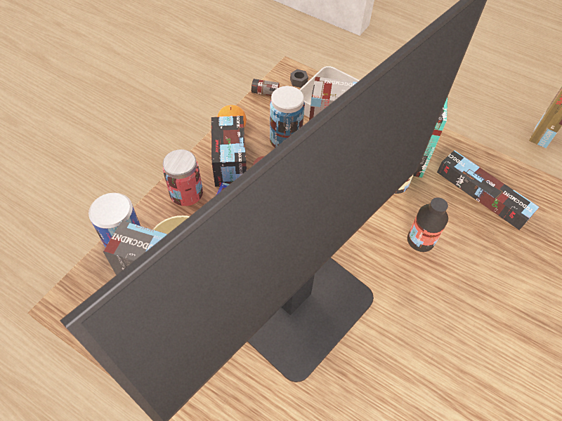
Q1. What's the depth to the box located at 227,149?
[A] 8.4 inches
[B] 38.4 inches
[C] 23.2 inches
[D] 14.0 inches
A1. B

Q2. Check which of the monitor located at 275,238 and the bottle located at 428,225 is farther from the camera.
[A] the monitor
[B] the bottle
A2. B

Q3. How far do you reckon the monitor located at 275,238 is from the bottle located at 428,225?
[A] 31.7 inches
[B] 59.8 inches
[C] 16.7 inches
[D] 113.0 inches
A3. C

Q4. What's the distance to the spot at pixel 302,57 from the camera position?
[A] 45.0 inches
[B] 96.9 inches
[C] 20.9 inches
A4. B

Q5. Give an estimate of the distance between the spot at pixel 438,350 and the jar located at 285,114.
[A] 20.5 inches
[B] 37.7 inches
A5. A

Q6. Give me the range from the camera to the spot at pixel 334,35.
[A] 310.7 inches
[B] 146.9 inches
[C] 101.0 inches
[D] 213.6 inches
A6. C

Q7. Range to the jar located at 285,114?
[A] 8.8 inches
[B] 18.4 inches
[C] 4.2 inches
[D] 38.7 inches
A7. D

